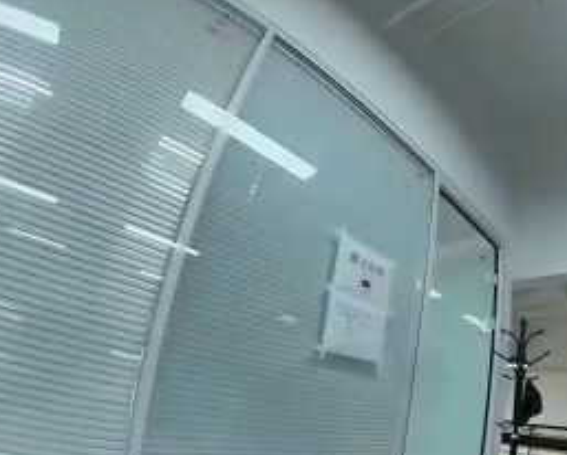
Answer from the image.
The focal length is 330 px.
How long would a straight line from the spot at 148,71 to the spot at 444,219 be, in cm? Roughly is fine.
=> Looks like 156 cm.
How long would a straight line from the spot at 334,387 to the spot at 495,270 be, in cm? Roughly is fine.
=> Looks like 169 cm.
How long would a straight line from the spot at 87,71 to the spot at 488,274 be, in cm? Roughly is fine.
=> Looks like 233 cm.
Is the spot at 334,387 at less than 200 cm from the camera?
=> yes
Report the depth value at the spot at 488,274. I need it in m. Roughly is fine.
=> The depth is 1.99 m.
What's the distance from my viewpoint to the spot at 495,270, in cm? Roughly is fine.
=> Roughly 205 cm from the viewpoint.
